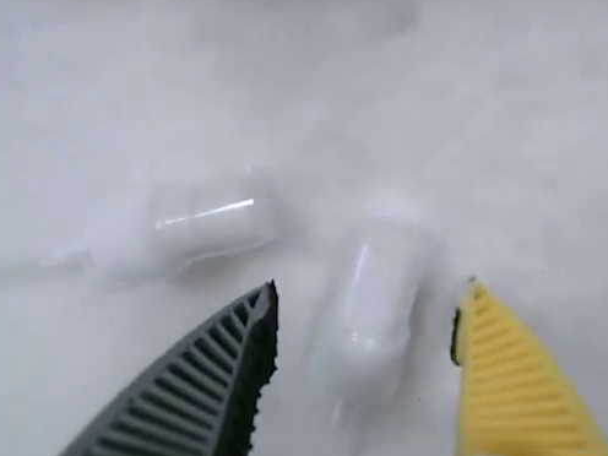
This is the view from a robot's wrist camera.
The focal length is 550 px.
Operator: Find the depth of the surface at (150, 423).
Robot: approx. 9.0 cm
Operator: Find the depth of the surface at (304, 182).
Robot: approx. 15.0 cm
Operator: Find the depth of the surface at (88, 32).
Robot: approx. 14.6 cm
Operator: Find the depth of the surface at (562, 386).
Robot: approx. 9.6 cm
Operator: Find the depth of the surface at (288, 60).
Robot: approx. 13.8 cm
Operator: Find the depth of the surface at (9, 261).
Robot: approx. 17.9 cm
